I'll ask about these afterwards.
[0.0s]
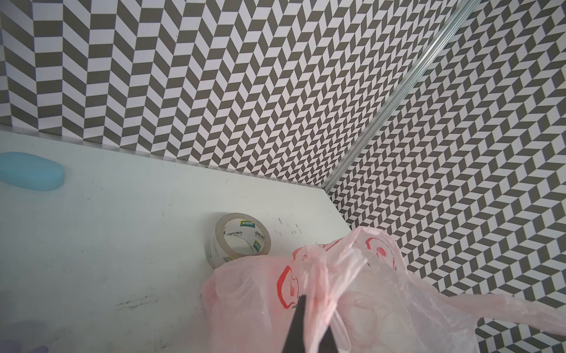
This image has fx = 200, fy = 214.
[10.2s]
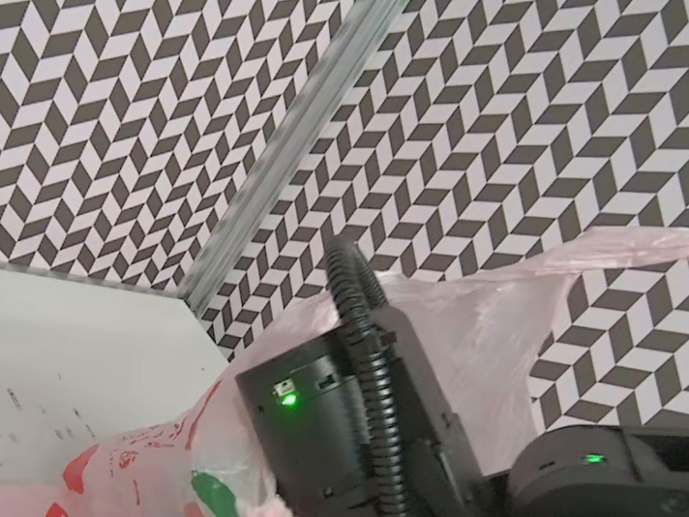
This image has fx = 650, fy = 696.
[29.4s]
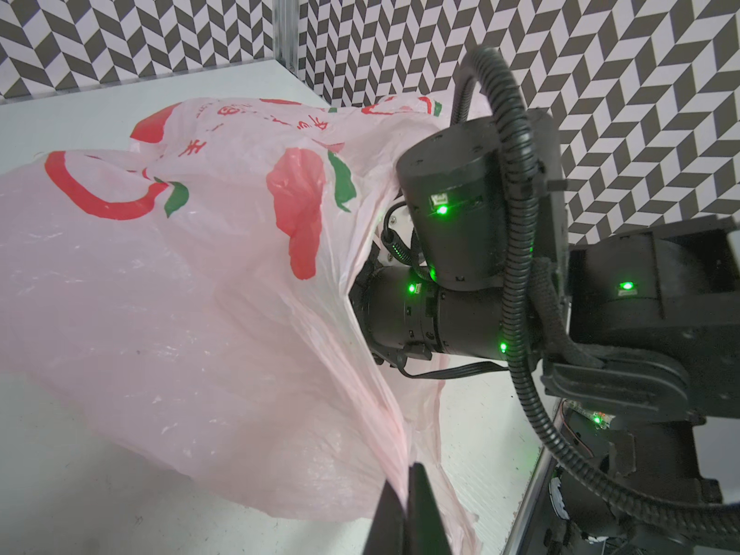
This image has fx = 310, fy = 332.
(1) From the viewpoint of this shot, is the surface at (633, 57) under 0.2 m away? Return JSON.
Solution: {"estimate": false}
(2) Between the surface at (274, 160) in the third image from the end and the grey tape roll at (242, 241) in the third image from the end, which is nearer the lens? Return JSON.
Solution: {"estimate": "grey tape roll at (242, 241) in the third image from the end"}
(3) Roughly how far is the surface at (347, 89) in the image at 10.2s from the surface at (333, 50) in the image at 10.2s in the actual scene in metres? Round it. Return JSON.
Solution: {"estimate_m": 0.04}
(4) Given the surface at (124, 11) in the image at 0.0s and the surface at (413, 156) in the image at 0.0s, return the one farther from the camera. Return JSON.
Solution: {"estimate": "surface at (413, 156) in the image at 0.0s"}
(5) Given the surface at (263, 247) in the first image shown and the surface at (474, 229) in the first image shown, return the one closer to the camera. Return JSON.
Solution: {"estimate": "surface at (263, 247) in the first image shown"}
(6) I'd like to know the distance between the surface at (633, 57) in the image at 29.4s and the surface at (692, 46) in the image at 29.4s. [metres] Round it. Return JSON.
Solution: {"estimate_m": 0.05}
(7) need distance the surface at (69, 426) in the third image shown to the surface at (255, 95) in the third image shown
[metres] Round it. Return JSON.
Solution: {"estimate_m": 0.47}
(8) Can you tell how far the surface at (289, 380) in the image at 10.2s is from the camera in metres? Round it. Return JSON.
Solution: {"estimate_m": 0.24}
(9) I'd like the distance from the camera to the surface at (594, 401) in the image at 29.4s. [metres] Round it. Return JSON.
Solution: {"estimate_m": 0.11}
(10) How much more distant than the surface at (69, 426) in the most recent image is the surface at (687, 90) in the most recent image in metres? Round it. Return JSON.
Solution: {"estimate_m": 0.09}
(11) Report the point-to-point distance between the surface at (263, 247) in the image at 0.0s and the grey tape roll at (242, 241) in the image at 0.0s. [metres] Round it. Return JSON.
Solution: {"estimate_m": 0.06}
